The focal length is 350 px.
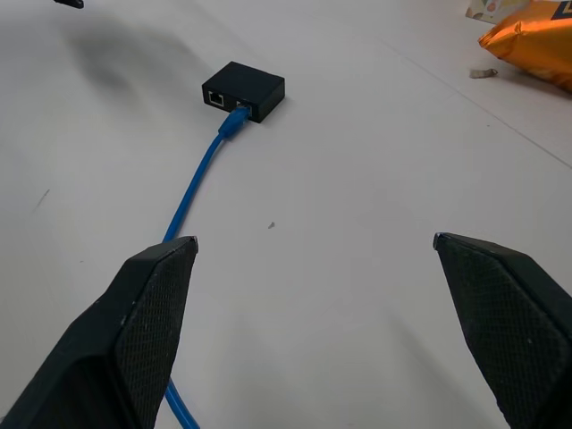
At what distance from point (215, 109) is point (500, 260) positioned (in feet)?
0.852

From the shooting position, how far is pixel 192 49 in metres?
0.353

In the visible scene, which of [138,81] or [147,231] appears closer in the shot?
[147,231]

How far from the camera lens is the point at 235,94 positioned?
0.277 metres

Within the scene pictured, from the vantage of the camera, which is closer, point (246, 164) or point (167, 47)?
point (246, 164)

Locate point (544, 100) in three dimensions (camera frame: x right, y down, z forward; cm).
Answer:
(25.3, -10.9, 33.4)

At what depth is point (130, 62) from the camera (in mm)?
331

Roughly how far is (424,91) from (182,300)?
32.5cm

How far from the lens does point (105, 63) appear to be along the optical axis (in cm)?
32.6

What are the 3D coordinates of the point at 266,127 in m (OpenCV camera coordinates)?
(-0.012, -0.070, 0.283)

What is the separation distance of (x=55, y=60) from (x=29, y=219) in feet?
0.626

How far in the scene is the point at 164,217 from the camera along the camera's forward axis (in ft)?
0.726

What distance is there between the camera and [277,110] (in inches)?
11.72

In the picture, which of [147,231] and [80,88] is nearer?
[147,231]

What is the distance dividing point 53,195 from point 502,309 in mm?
254

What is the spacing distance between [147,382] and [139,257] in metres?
0.026

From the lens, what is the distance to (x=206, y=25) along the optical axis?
38.8 cm

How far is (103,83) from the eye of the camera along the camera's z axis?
1.007ft

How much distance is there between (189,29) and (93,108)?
15.9 centimetres

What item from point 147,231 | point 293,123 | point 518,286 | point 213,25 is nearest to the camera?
point 518,286

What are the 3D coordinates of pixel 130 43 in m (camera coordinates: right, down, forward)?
(-0.152, -0.173, 0.353)

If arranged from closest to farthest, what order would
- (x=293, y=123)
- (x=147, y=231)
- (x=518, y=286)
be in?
(x=518, y=286) < (x=147, y=231) < (x=293, y=123)

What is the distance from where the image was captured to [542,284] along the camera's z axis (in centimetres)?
6.7
